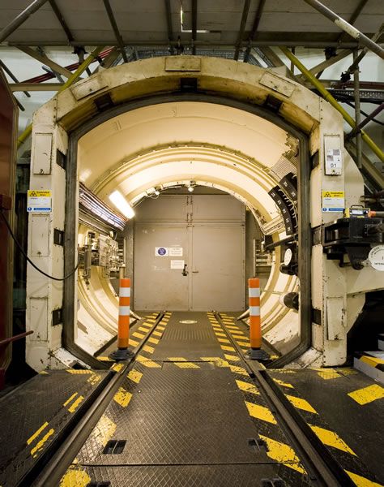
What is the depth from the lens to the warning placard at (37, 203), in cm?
335.7
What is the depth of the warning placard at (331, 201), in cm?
341.4
